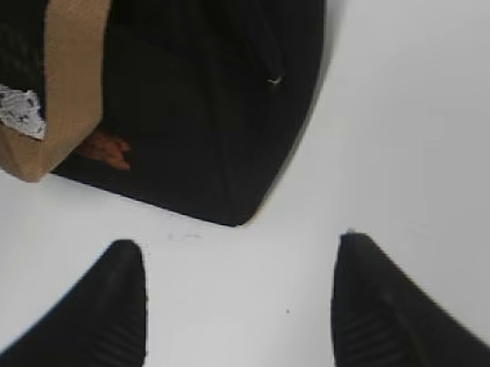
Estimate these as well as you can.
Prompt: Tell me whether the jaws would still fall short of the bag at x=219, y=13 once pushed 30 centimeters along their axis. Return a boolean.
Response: False

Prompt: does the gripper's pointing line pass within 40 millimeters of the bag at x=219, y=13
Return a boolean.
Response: True

